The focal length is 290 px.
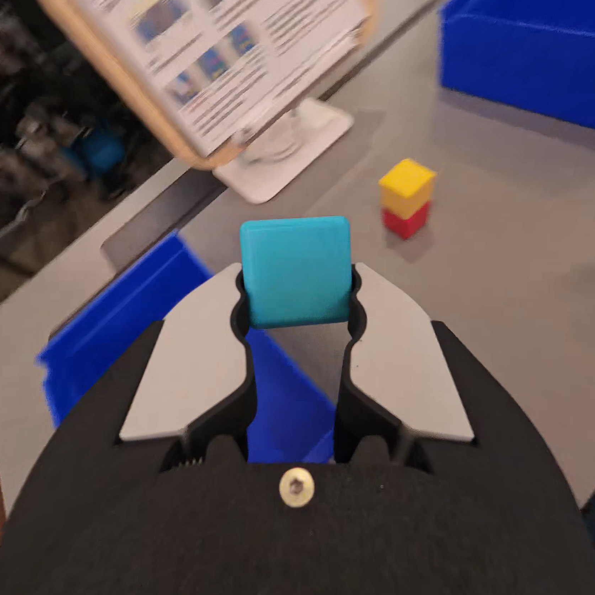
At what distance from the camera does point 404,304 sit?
0.099 m

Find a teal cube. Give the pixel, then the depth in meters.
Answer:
(295, 271), 0.108 meters

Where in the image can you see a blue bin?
[122,319]

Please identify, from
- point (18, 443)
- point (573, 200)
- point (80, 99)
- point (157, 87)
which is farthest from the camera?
point (80, 99)

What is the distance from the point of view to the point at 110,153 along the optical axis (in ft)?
5.698

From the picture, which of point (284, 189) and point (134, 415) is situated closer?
point (134, 415)

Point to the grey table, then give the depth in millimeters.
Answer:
(514,279), 313 millimeters

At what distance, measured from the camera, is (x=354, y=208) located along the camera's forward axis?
1.347 ft

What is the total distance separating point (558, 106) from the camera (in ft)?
1.174

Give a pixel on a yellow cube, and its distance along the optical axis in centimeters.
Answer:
(407, 187), 30.0 centimeters

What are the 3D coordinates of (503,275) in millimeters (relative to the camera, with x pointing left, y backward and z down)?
(-232, -318, -26)

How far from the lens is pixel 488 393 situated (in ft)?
0.228

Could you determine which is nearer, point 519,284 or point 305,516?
point 305,516

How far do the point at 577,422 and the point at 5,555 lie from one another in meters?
0.366

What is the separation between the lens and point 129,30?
27.5 centimetres

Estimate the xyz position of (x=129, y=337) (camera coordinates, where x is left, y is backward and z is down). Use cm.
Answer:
(22.4, -39.0, 5.2)

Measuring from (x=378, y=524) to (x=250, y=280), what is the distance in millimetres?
81

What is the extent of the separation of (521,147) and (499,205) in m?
0.100

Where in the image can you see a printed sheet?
[248,63]

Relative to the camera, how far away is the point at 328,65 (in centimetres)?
34.6

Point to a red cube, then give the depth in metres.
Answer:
(407,224), 0.338 metres

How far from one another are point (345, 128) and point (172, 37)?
28.0cm

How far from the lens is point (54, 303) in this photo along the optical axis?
518 millimetres
